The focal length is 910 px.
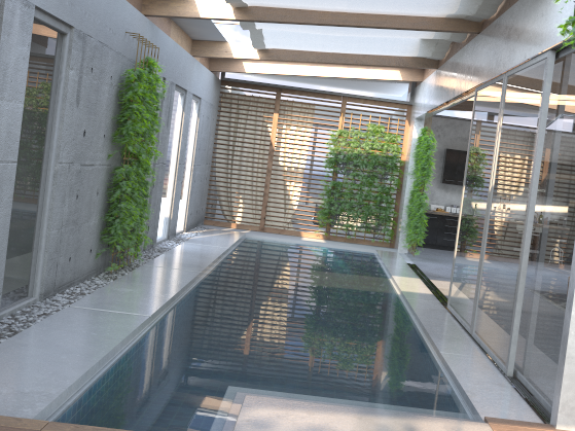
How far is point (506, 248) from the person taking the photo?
814cm

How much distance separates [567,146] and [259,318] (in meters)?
3.80

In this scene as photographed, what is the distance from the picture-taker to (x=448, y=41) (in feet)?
44.9

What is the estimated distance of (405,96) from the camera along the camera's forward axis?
19187 mm

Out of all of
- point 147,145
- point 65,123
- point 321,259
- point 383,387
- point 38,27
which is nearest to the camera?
point 383,387

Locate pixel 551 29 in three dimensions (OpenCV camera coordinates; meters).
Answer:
(2.17, -1.53, 7.34)

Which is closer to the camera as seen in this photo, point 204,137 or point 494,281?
point 494,281

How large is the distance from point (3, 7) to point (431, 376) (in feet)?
14.2

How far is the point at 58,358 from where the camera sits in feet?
20.9

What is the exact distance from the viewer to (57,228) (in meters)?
8.57

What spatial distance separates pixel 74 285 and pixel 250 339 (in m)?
2.30

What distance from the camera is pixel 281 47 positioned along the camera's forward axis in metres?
14.8

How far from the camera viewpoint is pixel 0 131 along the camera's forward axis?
22.2 ft

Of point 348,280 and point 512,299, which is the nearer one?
point 512,299

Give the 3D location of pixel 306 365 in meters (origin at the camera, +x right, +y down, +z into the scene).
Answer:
(0.15, 1.21, 7.36)

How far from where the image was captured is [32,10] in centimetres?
711

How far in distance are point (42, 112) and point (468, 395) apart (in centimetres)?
426

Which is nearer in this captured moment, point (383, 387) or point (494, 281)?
point (383, 387)

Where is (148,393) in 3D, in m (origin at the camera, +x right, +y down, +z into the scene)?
(-0.90, 1.15, 6.03)

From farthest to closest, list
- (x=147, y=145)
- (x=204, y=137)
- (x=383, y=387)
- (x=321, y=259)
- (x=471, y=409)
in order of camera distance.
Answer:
(x=204, y=137)
(x=321, y=259)
(x=147, y=145)
(x=383, y=387)
(x=471, y=409)

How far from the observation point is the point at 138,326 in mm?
7787

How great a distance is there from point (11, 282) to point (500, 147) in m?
4.75

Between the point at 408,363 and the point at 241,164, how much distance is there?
1238 centimetres
